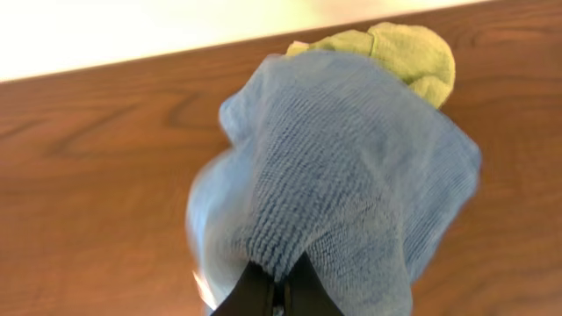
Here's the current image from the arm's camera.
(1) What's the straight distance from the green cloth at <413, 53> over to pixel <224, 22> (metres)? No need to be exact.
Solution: around 0.23 m
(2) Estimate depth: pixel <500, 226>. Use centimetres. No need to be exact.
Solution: around 27 cm
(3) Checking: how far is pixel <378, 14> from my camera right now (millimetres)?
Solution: around 363 mm
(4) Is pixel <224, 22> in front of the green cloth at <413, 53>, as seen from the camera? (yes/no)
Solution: no
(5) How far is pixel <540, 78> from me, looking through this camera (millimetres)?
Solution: around 316 mm
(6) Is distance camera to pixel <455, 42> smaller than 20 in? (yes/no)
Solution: yes
